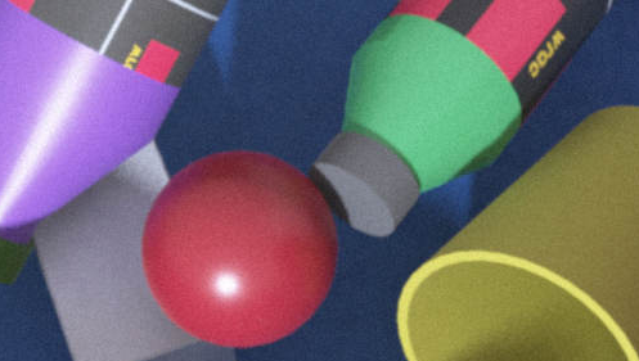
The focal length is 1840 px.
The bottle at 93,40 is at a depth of 20.5 inches.
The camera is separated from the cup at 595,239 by 19.6 inches.
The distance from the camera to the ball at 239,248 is 19.8 inches.
